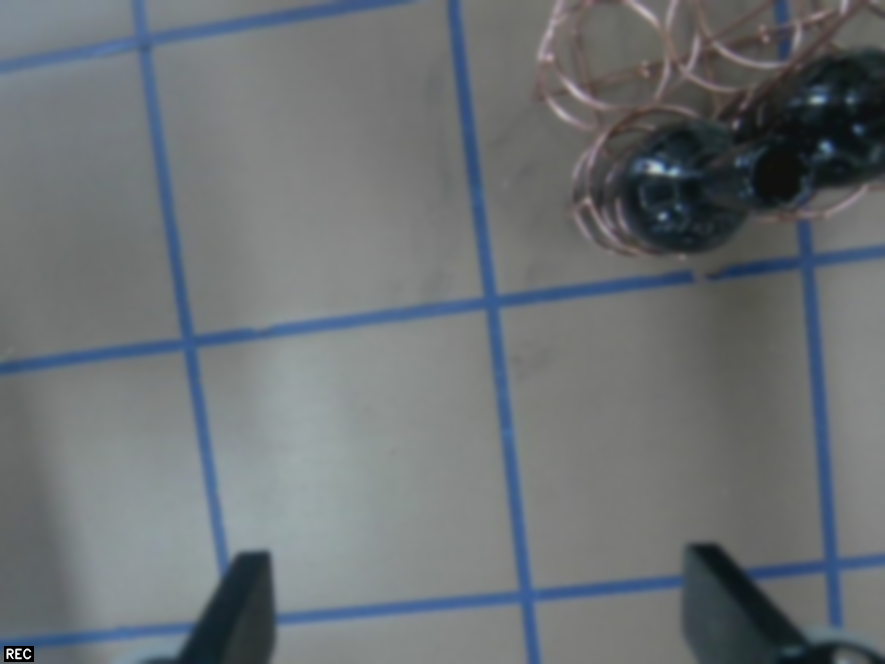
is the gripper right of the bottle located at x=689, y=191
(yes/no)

no

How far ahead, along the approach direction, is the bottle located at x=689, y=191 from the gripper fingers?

7.4 in

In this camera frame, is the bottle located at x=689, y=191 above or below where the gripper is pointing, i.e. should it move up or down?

up

